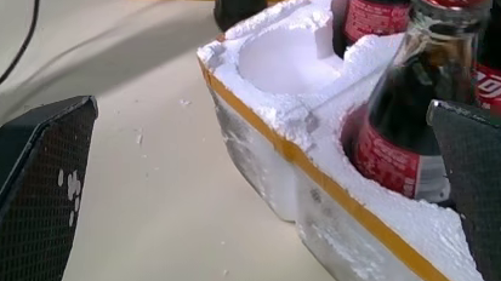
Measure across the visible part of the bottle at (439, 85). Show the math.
True span ≈ 3.9 cm
Edge pixels: (385, 71), (474, 95)
Span in the image = sqrt((474 - 385)^2 + (95 - 71)^2) = 92 px
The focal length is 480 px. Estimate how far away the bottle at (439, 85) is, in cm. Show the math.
Depth = focal length * true span / span in the image = 480 * 3.9 / 92 = 20.3 cm
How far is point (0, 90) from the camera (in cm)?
47.4
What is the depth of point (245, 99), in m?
0.270
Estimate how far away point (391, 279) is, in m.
0.227
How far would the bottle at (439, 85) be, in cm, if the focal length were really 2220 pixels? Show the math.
Depth = focal length * true span / span in the image = 2220 * 3.9 / 92 = 94.1 cm
